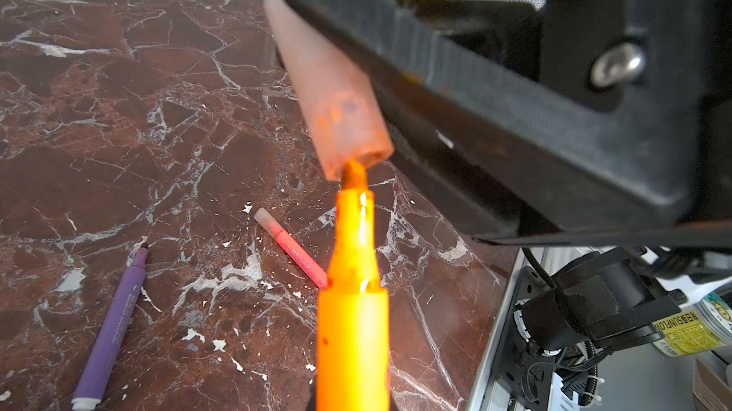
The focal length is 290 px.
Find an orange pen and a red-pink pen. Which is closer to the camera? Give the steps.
Orange pen: pixel (354, 393), depth ≈ 5.7 cm
Red-pink pen: pixel (266, 220), depth ≈ 32.2 cm
Comparison: 5.7 < 32.2
Closer: orange pen
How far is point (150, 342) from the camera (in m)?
0.23
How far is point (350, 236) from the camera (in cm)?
6.1
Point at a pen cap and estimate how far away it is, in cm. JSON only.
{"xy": [333, 90], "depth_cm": 5.9}
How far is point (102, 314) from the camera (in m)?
0.23
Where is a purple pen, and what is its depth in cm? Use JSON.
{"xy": [118, 317], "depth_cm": 22.4}
